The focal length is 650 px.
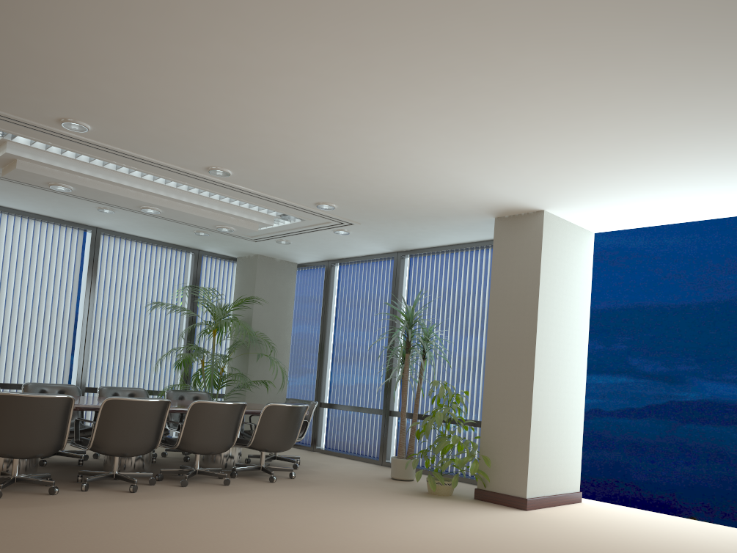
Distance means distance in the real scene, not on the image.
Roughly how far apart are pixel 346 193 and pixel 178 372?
4960 mm

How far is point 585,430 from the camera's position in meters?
30.3

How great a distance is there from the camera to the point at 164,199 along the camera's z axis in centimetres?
706

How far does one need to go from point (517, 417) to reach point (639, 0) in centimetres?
428

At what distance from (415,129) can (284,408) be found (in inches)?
133

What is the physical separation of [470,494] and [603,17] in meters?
5.13

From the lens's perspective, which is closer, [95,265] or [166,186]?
[166,186]

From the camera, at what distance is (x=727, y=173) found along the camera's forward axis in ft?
17.4

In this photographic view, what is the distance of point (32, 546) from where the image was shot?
3772mm

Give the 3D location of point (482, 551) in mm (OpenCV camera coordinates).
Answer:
(827, 1977, 4492)

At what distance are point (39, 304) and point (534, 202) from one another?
6.61 m

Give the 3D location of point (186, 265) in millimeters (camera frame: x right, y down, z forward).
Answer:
(-2878, -161, 10299)

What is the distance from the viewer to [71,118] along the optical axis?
525 centimetres

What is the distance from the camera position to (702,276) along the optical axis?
2993cm

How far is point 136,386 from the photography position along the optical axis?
9.58m

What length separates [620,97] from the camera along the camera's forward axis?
4178mm

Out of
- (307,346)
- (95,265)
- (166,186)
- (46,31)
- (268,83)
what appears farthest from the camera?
(307,346)

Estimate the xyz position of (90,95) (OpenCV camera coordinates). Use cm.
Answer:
(-199, -128, 479)

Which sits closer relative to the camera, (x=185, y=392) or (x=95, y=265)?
(x=185, y=392)

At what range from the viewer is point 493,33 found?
11.7ft

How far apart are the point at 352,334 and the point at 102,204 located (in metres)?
4.00

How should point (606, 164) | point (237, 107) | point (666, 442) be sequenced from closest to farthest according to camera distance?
point (237, 107) → point (606, 164) → point (666, 442)

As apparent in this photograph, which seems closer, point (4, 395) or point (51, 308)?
point (4, 395)
